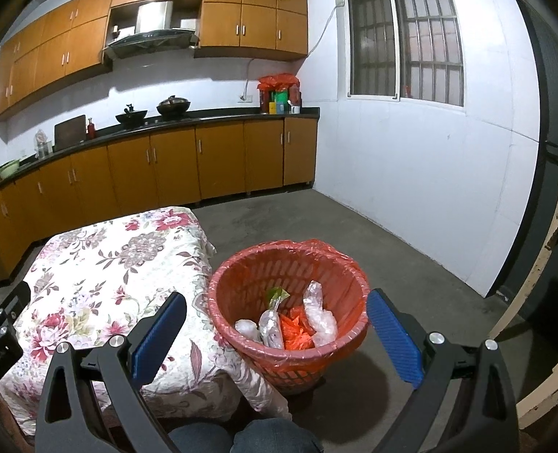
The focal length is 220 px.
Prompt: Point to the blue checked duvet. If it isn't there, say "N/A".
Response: N/A

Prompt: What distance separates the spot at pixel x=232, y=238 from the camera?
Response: about 1.50 meters

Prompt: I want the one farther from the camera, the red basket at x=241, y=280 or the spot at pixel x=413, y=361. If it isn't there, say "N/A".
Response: the red basket at x=241, y=280

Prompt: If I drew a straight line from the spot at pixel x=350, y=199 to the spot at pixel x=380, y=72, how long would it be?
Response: about 1.21 meters

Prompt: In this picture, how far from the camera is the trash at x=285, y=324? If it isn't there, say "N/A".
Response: about 0.43 meters

